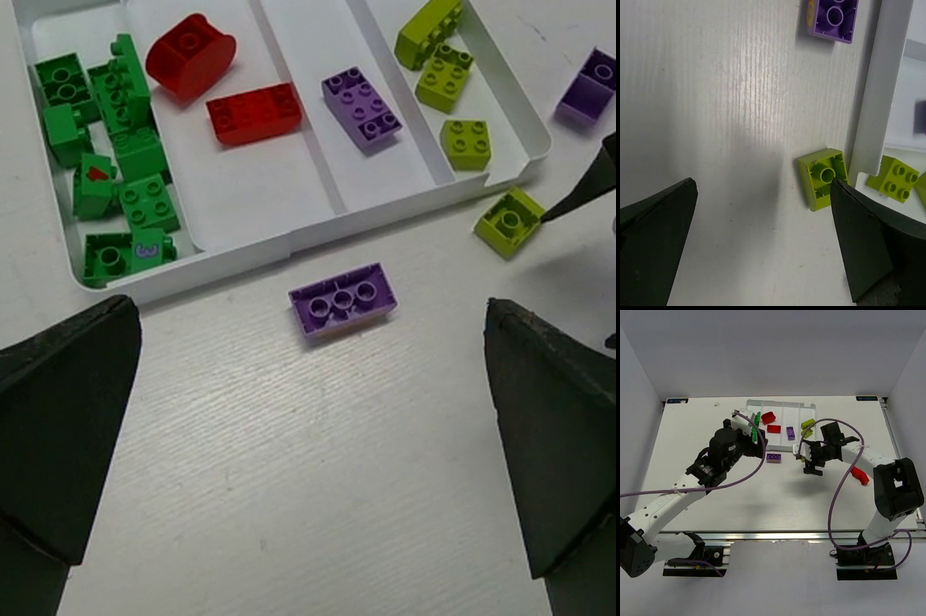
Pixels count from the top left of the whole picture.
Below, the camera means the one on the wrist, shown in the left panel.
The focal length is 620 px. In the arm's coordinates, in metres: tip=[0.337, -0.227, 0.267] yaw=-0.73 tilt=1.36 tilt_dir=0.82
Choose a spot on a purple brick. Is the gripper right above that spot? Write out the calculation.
Purple brick: pixel (341, 301)
Going straight down, the gripper lands at: (285, 461)
Offset right in the image ≈ 0.032 m
Offset up in the image ≈ 0.099 m
Image right, in the arm's axes = (cos(yaw), sin(yaw)) = (cos(-0.73), sin(-0.73)) = (0.745, -0.667)
Image up, in the arm's axes = (-sin(yaw), cos(yaw)) = (0.667, 0.745)
Move = offset right × image right + offset up × image up = 0.032 × (0.745, -0.667) + 0.099 × (0.667, 0.745) = (0.090, 0.052) m
Goal = tip + move = (0.337, -0.227) + (0.090, 0.052) = (0.427, -0.175) m
Length of the move = √(0.090² + 0.052²) = 0.104 m
Lined up (within 0.02 m)? 0.104 ≥ 0.02, so no
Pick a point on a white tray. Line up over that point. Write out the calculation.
White tray: pixel (516, 126)
Going straight down, the gripper lands at: (285, 461)
Offset right in the image ≈ 0.168 m
Offset up in the image ≈ 0.246 m
Image right, in the arm's axes = (cos(yaw), sin(yaw)) = (cos(-0.73), sin(-0.73)) = (0.745, -0.667)
Image up, in the arm's axes = (-sin(yaw), cos(yaw)) = (0.667, 0.745)
Move = offset right × image right + offset up × image up = 0.168 × (0.745, -0.667) + 0.246 × (0.667, 0.745) = (0.289, 0.071) m
Goal = tip + move = (0.337, -0.227) + (0.289, 0.071) = (0.626, -0.156) m
Length of the move = √(0.289² + 0.071²) = 0.298 m
Lined up to begin with (within 0.02 m)? 0.298 ≥ 0.02, so no
